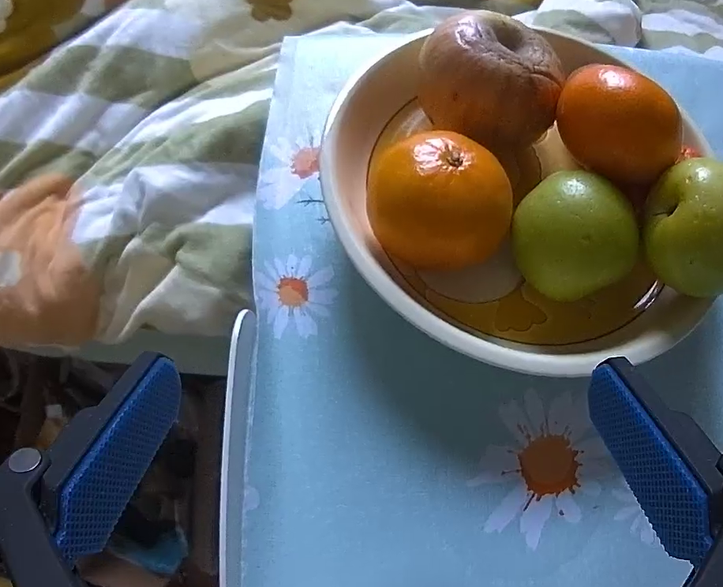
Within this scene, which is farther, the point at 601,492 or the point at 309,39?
the point at 309,39

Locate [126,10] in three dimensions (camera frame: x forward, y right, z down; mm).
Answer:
(512, -322, -361)

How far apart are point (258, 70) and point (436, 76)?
16.51 inches

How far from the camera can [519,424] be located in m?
0.19

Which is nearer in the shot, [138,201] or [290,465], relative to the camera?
[290,465]

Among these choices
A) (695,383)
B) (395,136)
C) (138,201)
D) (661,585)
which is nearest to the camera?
(661,585)

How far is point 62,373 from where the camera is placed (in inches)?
25.57

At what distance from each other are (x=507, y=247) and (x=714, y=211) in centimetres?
9.4

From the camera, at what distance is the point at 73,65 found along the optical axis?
1.610 ft

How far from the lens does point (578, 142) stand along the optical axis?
0.560ft

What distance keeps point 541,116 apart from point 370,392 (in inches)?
5.34

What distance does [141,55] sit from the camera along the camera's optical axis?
503 mm

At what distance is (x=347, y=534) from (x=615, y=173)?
0.569ft

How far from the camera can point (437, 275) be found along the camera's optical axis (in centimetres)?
20.6

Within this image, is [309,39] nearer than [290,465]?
No

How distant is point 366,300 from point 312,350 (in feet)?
0.10

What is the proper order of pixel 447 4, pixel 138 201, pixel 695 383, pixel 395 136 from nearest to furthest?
pixel 695 383, pixel 395 136, pixel 138 201, pixel 447 4

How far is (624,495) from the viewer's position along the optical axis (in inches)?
6.66

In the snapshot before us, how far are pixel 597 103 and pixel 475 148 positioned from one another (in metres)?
0.05

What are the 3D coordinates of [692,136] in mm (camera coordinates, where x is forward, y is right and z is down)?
(202, 174, -76)

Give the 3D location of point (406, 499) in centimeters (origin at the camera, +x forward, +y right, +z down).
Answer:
(17.6, 1.6, 8.0)

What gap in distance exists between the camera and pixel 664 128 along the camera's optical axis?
0.516ft

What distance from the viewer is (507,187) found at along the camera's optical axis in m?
0.18
